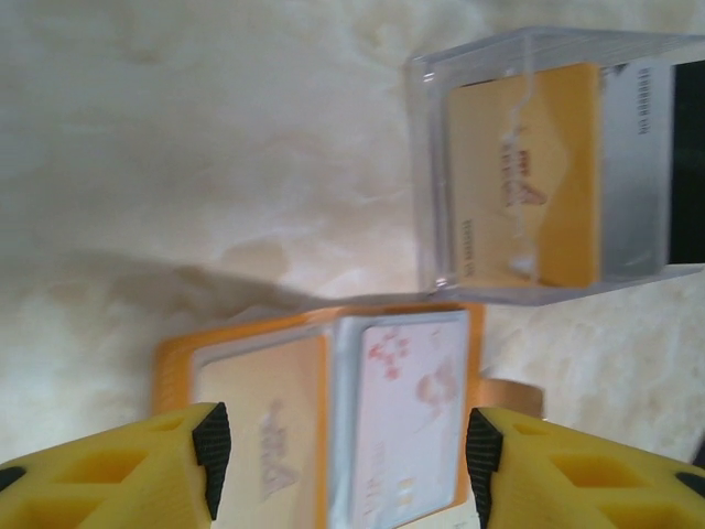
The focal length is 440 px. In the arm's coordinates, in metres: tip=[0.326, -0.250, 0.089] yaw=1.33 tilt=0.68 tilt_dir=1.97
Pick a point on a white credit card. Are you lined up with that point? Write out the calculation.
White credit card: pixel (412, 371)
Going straight down, the gripper lands at: (261, 366)
Gap right in the image ≈ 0.072 m
Gap up in the image ≈ -0.017 m
Image right, in the arm's axes = (cos(yaw), sin(yaw)) = (cos(1.33), sin(1.33)) = (0.238, 0.971)
Image up, in the arm's axes = (-sin(yaw), cos(yaw)) = (-0.971, 0.238)
Move = gap right * image right + gap up * image up = 0.072 * (0.238, 0.971) + (-0.017) * (-0.971, 0.238) = (0.034, 0.066) m
New position = tip + move = (0.326, -0.250) + (0.034, 0.066) = (0.360, -0.184) m
Length of the move = sqrt(0.034^2 + 0.066^2) = 0.074 m
Lined up (within 0.02 m)? 0.074 >= 0.02, so no
